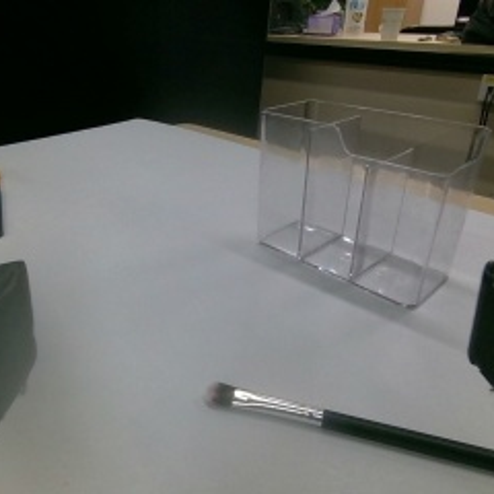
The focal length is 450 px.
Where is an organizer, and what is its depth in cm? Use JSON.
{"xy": [369, 171], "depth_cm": 25.2}
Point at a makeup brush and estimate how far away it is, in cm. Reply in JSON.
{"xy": [227, 396], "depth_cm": 20.5}
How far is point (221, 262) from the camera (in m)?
0.319
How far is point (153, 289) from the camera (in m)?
0.289
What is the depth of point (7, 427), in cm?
19.3
